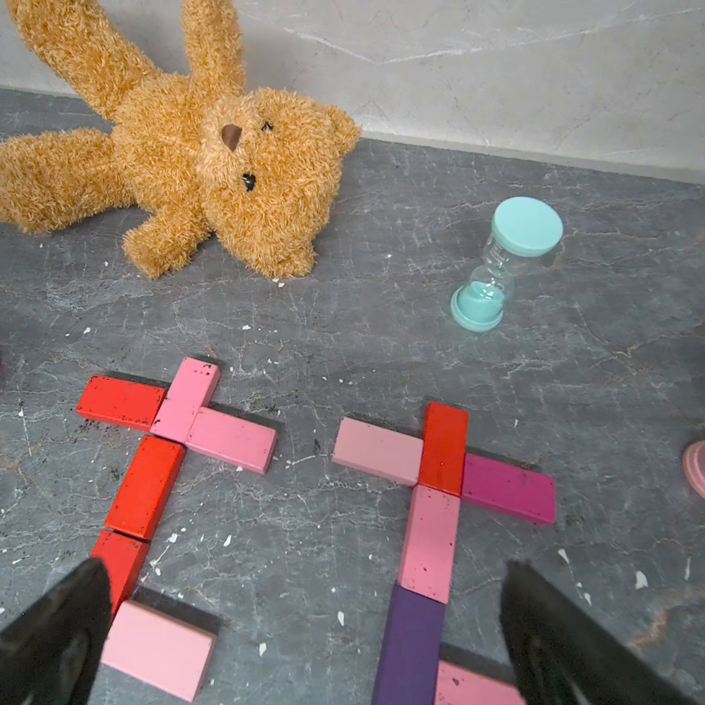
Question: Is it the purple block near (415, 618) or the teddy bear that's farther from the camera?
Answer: teddy bear

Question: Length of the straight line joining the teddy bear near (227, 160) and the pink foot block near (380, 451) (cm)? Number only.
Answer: 22.9

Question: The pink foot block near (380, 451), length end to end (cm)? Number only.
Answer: 6.0

